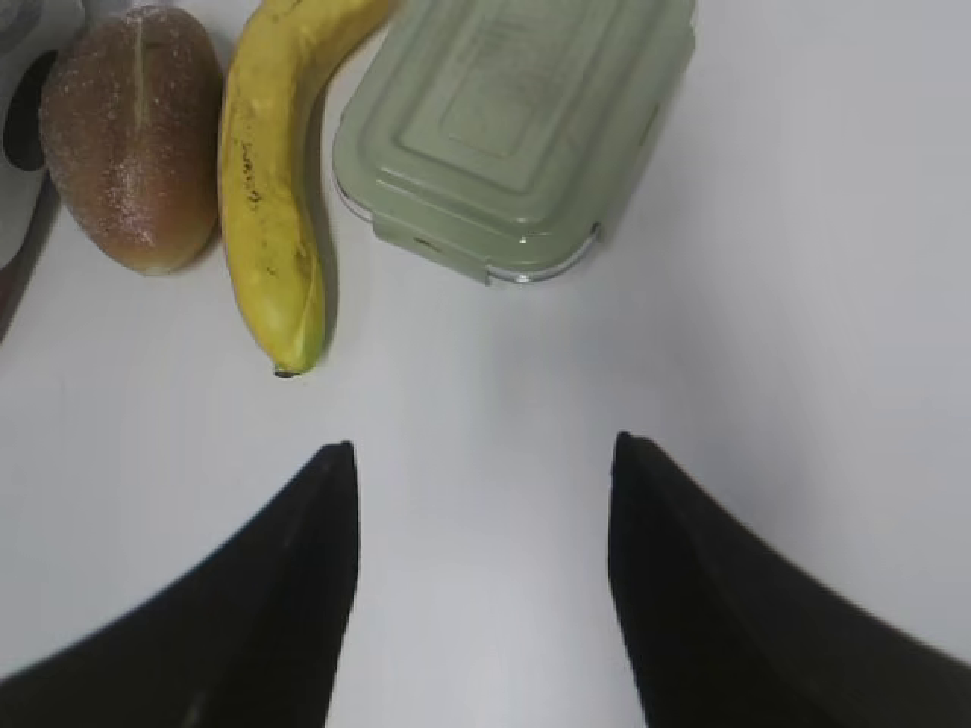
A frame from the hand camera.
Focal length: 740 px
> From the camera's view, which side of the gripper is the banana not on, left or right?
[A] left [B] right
B
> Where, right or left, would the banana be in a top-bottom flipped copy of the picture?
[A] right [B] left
B
